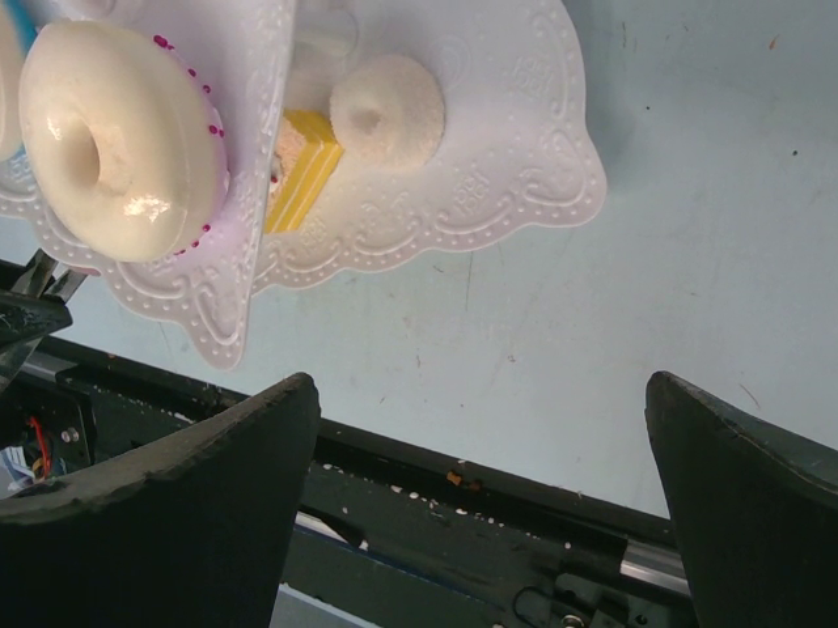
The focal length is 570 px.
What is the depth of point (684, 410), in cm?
12.0
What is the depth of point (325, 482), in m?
0.393
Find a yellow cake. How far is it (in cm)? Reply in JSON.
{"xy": [304, 172], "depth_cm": 29.4}
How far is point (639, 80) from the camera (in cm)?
24.8
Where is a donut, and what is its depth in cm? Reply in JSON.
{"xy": [118, 136], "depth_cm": 14.6}
